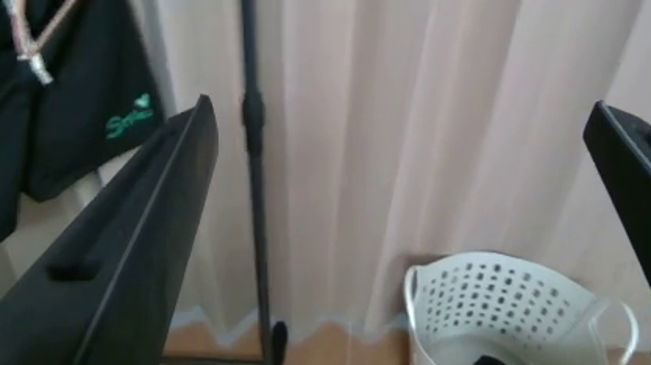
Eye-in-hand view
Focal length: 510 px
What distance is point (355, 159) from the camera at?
Approximately 105.5 cm.
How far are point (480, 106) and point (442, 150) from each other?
roughly 12.9 cm
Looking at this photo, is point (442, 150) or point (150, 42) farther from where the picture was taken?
point (442, 150)
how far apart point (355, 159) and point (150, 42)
Roughly 44.9 cm in a straight line.
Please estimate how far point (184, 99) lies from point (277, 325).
approx 72.8 cm
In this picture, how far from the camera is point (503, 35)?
It's about 79.6 cm away.
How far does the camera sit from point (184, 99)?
Somewhere near 90.8 cm.
